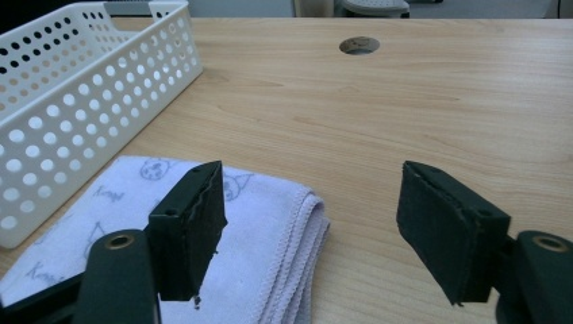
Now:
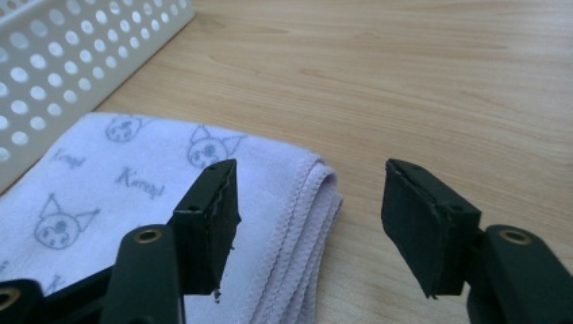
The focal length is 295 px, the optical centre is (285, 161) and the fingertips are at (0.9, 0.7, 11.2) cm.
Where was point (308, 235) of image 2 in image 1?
[304, 249]
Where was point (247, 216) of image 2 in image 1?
[257, 236]
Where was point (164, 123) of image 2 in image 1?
[187, 164]
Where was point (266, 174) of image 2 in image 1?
[270, 204]
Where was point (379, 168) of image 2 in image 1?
[359, 198]
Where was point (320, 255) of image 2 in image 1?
[313, 266]
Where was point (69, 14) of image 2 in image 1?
[106, 76]
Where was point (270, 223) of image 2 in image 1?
[274, 240]
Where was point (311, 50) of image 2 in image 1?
[303, 101]
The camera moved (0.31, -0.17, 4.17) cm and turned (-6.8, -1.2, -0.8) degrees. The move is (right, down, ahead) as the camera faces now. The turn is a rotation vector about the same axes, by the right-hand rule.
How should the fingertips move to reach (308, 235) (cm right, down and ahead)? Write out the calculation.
Match in image 1: (304, 249)
Lens distortion: small
Corrected for the turn = (304, 249) rotated by (6.8, 1.2, 0.8) degrees = (309, 212)
Shift in y = 212 − 235 = -23 px
Pixels from centre = 212 − 161 = 51 px
Depth = (focal length × move down − pixels from centre × move ahead) ÷ shift = (295 × (-0.17) − 51 × 4.17) ÷ (-23) = (-50.15 − 212.67) ÷ (-23) = -262.82 ÷ (-23) = 11.4 cm
Right of the camera = (x − centre x) × depth ÷ focal length = (308 − 285) × 11.4 ÷ 295 = 0.9 cm
Down from the camera = (y − centre y) × depth ÷ focal length = (235 − 161) × 11.4 ÷ 295 = 2.9 cm
From the fingertips = (right, down, depth) − fingertips = (0.9, 2.9, 11.4) − (0.9, 0.7, 11.2) = (0.0, 2.2, 0.2) cm
Between the fingers? no
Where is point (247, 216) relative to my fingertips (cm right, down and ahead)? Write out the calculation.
Match in image 1: (257, 236)
Lens distortion: small
Corrected for the turn = (257, 236) rotated by (6.8, 1.2, 0.8) degrees = (263, 199)
Shift in y = 199 − 216 = -17 px
Pixels from centre = 199 − 161 = 38 px
Depth = (focal length × move down − pixels from centre × move ahead) ÷ shift = (295 × (-0.17) − 38 × 4.17) ÷ (-17) = (-50.15 − 158.46) ÷ (-17) = -208.61 ÷ (-17) = 12.3 cm
Right of the camera = (x − centre x) × depth ÷ focal length = (247 − 285) × 12.3 ÷ 295 = -1.6 cm
Down from the camera = (y − centre y) × depth ÷ focal length = (216 − 161) × 12.3 ÷ 295 = 2.3 cm
From the fingertips = (right, down, depth) − fingertips = (-1.6, 2.3, 12.3) − (0.9, 0.7, 11.2) = (-2.5, 1.6, 1.1) cm
Between the fingers? no
